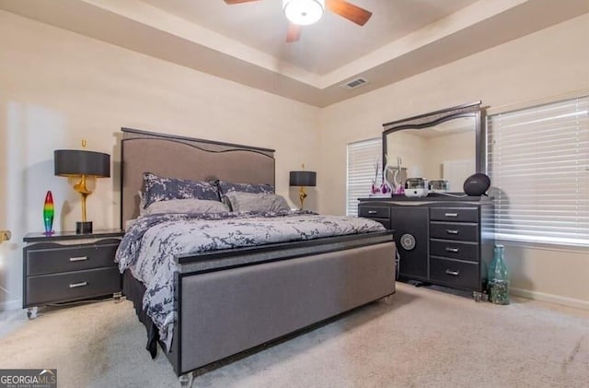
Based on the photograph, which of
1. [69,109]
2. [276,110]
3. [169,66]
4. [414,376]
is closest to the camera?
[414,376]

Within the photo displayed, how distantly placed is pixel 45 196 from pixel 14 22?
5.26 ft

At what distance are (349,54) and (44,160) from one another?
3520 millimetres

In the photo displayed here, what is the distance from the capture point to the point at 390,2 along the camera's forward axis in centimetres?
273

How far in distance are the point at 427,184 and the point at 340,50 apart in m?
1.94

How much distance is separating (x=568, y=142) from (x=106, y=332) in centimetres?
419

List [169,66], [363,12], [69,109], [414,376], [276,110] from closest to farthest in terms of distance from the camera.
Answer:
[414,376] → [363,12] → [69,109] → [169,66] → [276,110]

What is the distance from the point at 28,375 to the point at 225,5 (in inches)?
124

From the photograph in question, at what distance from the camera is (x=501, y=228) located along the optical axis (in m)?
3.09

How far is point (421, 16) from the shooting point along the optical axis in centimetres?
294

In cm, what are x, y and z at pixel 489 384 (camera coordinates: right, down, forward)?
(101, 99, 152)

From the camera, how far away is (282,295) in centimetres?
180

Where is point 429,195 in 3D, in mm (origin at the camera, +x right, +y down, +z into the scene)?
(1557, 21, 3381)

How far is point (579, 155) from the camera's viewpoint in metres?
2.64

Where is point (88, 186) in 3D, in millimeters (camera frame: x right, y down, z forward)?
(-2106, -75, 2998)

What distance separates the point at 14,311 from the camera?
2.55 metres

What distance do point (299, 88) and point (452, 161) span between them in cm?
232

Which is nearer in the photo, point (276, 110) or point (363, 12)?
point (363, 12)

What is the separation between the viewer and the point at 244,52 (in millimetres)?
3514

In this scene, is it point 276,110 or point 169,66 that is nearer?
point 169,66

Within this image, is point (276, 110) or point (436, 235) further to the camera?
point (276, 110)

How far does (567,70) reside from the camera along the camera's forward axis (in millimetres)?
2691

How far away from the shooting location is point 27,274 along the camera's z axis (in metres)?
2.30
